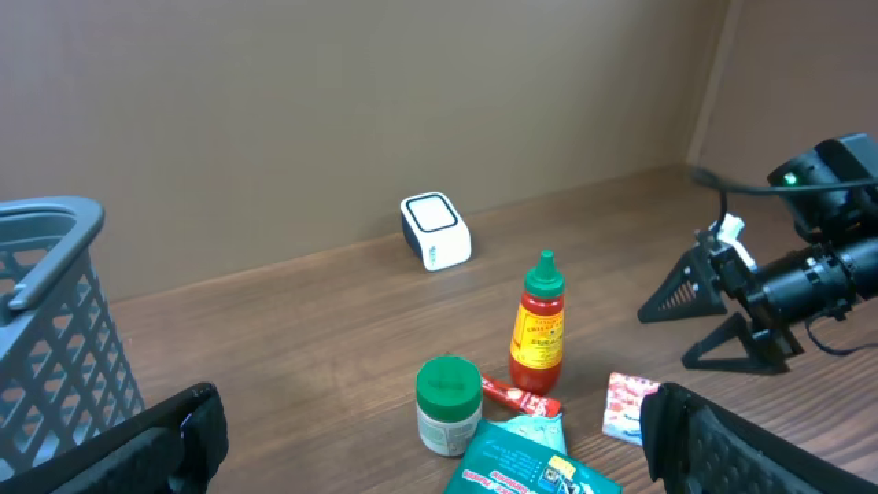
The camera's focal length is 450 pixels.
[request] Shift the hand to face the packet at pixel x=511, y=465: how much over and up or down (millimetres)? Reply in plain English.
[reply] For the TCP to aim directly at the packet at pixel x=511, y=465, the required in-plane correction is 63 mm right and 275 mm down.
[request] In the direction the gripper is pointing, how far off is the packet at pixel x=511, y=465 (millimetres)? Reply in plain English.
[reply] Along the gripper's pointing direction, the packet at pixel x=511, y=465 lies ahead of the fingertips by 199 mm.
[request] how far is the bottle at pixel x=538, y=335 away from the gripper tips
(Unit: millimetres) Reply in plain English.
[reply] From the fingertips, the distance to the bottle at pixel x=538, y=335 comes to 395 mm.
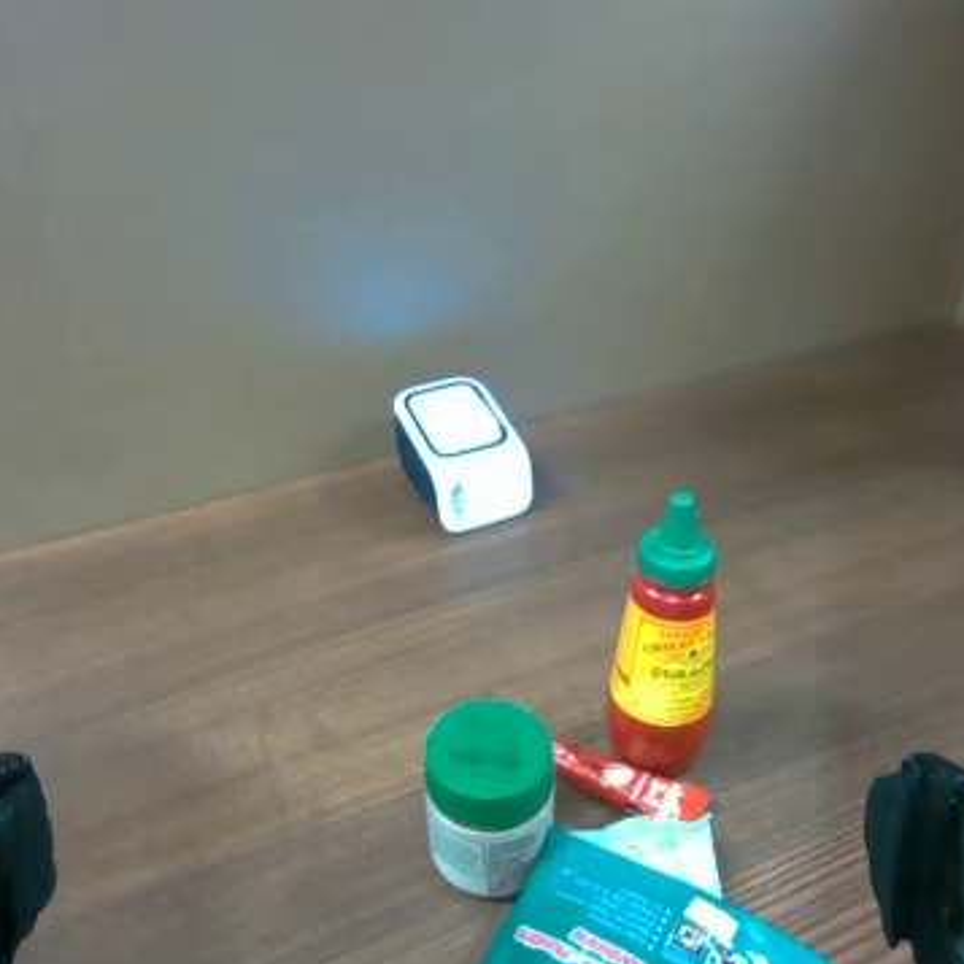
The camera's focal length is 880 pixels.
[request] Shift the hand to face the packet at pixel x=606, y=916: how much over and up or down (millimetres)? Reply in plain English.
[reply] For the TCP to aim directly at the packet at pixel x=606, y=916, the required in-plane correction is 61 mm right and 275 mm down.
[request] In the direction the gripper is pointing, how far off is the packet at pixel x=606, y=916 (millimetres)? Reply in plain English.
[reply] Along the gripper's pointing direction, the packet at pixel x=606, y=916 lies ahead of the fingertips by 198 mm.
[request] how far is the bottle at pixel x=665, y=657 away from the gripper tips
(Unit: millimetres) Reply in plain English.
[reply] From the fingertips, the distance to the bottle at pixel x=665, y=657 comes to 394 mm.
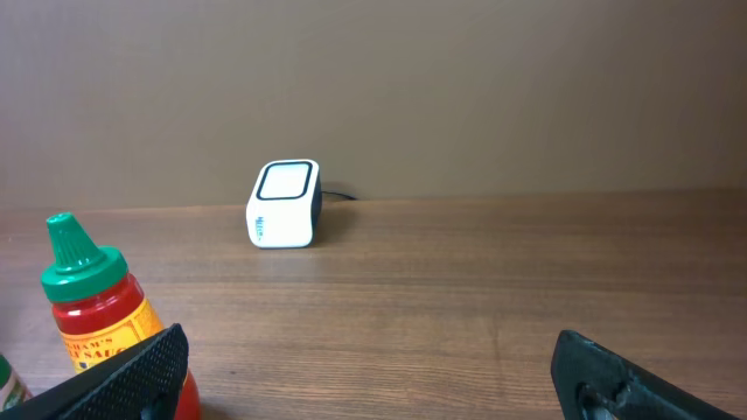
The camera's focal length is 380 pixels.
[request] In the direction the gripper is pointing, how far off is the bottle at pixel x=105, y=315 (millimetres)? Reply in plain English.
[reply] Along the gripper's pointing direction, the bottle at pixel x=105, y=315 lies ahead of the fingertips by 93 mm.
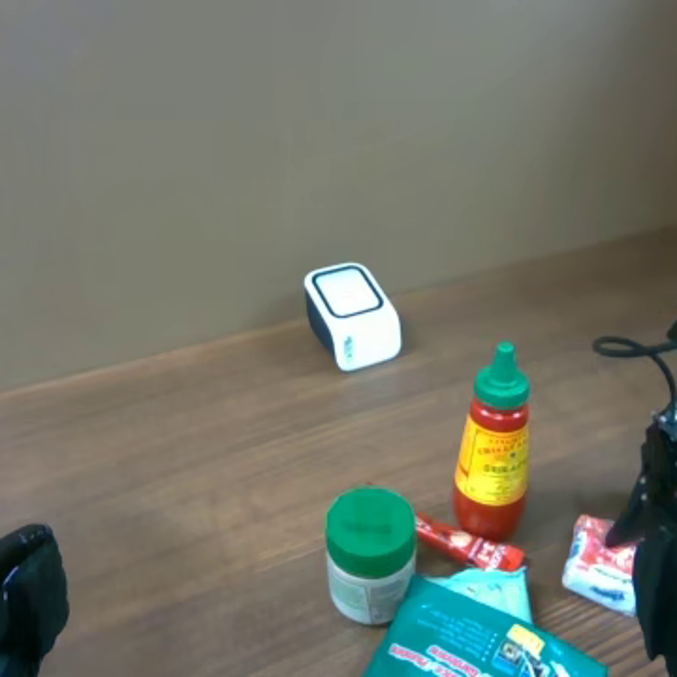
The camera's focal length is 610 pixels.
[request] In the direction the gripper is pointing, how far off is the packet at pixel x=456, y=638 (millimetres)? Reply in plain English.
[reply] Along the gripper's pointing direction, the packet at pixel x=456, y=638 lies ahead of the fingertips by 198 mm.
